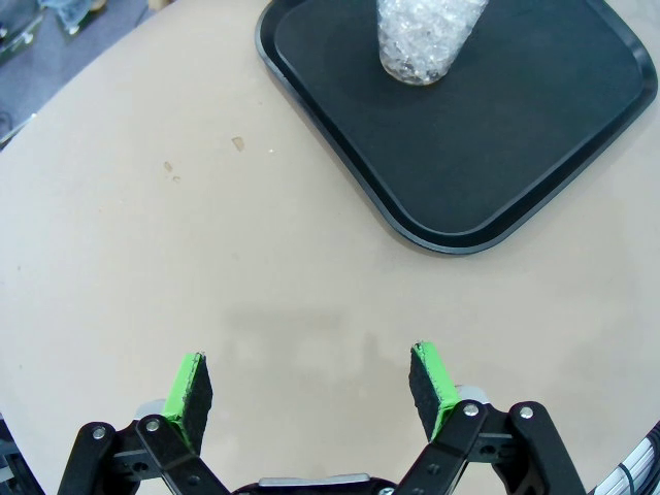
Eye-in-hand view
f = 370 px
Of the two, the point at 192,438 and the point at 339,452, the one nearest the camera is the point at 192,438.
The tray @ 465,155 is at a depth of 245mm.
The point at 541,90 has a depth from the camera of 243mm.
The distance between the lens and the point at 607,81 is 239mm.
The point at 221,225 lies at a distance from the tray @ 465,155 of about 181mm.
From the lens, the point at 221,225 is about 260mm away.
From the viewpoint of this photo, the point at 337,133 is 255mm away.
